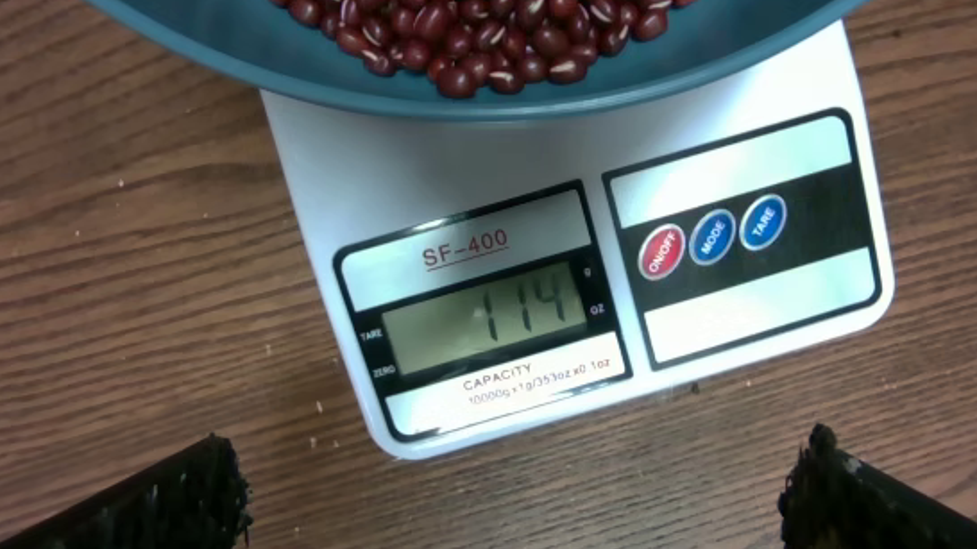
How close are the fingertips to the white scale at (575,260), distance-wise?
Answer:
The gap between the jaw tips and the white scale is about 7.1 cm.
